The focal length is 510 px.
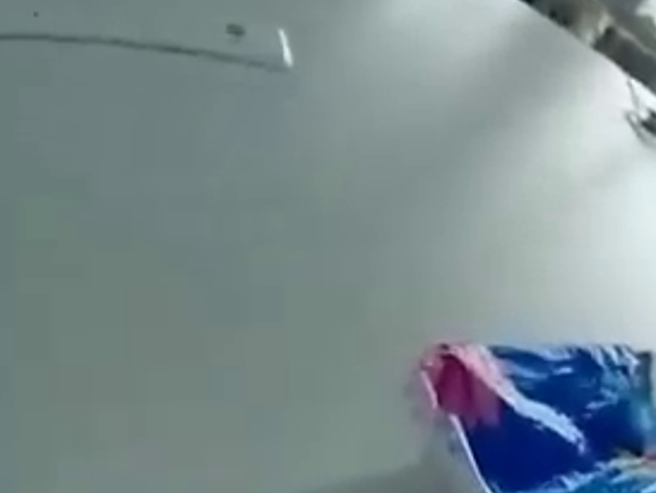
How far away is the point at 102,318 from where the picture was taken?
16.4cm

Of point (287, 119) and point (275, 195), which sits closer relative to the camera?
point (275, 195)

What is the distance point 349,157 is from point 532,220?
14.5cm

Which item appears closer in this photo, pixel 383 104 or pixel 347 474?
pixel 347 474

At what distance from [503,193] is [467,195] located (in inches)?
1.66

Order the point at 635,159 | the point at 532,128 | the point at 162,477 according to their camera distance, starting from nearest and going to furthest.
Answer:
1. the point at 162,477
2. the point at 532,128
3. the point at 635,159

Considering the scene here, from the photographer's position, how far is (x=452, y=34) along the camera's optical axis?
0.53 metres

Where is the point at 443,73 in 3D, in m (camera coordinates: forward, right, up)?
(0.435, 0.094, 0.158)

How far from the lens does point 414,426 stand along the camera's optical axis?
7.37 inches

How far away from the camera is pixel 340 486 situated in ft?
0.52

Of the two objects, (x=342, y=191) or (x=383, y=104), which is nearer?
(x=342, y=191)

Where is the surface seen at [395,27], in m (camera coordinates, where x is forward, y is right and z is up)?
(0.456, 0.050, 0.209)

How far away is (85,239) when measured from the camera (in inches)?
7.09

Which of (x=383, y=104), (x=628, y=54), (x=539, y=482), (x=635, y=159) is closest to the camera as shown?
(x=539, y=482)

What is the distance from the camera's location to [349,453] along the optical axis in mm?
169

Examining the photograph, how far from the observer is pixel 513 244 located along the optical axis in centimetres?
30.6

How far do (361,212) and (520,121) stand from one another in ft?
0.90

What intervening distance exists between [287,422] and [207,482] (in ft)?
0.12

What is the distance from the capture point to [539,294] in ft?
0.93

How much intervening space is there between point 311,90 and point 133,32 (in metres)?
0.12

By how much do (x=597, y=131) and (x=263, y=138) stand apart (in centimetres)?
50.9

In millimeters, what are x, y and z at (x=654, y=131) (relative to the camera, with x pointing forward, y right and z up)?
(836, 612, 256)

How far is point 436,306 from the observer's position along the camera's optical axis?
0.778 ft
